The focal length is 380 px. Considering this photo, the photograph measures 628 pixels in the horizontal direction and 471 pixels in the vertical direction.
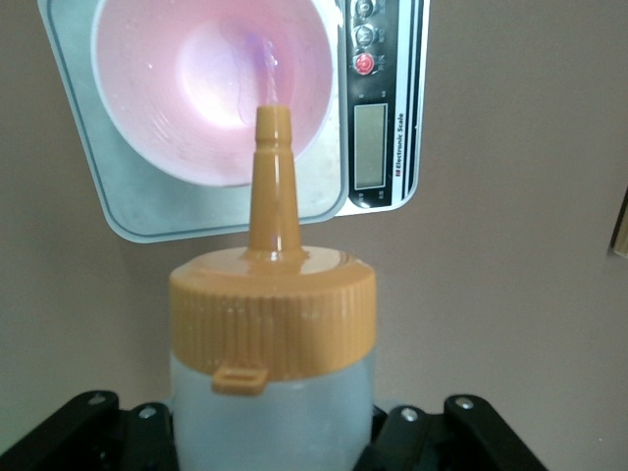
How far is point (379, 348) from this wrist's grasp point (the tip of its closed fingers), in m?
0.199

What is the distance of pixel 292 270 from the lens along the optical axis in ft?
0.316

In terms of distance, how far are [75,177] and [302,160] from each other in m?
0.147

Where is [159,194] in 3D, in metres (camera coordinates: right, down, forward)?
(-0.091, -0.025, 0.220)

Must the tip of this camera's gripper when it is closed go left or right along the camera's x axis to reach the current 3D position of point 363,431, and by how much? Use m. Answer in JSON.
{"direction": "right", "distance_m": 0.023}

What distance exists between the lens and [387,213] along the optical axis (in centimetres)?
29.0

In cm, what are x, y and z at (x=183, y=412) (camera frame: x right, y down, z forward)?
(-3.2, 4.2, 9.1)

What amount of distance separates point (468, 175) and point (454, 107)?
5.3cm

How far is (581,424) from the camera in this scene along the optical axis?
1.479ft

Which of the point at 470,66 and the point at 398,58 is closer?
the point at 398,58

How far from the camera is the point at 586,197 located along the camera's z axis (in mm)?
316

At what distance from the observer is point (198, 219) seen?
0.231m

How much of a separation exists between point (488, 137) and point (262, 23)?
0.606 ft

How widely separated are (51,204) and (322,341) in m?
0.240

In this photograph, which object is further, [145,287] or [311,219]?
[145,287]

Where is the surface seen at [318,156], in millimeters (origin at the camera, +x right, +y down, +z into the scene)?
(1, -48, 227)

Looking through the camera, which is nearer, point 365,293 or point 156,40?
point 156,40

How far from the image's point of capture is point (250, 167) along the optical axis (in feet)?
0.480

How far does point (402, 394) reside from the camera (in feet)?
1.237

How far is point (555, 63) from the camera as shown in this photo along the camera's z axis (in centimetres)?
26.3

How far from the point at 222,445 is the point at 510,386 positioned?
40.5cm

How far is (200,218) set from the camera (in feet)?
0.757

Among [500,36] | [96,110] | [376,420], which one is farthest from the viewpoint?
[500,36]

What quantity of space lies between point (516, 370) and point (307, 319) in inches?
15.37

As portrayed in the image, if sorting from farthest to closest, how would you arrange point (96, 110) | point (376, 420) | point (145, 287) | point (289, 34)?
point (145, 287)
point (96, 110)
point (289, 34)
point (376, 420)

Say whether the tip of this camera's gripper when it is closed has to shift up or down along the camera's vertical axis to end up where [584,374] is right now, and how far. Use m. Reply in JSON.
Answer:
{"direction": "down", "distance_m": 0.091}

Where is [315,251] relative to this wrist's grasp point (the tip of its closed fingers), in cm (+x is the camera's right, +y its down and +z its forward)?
(1.0, -5.0, 9.2)
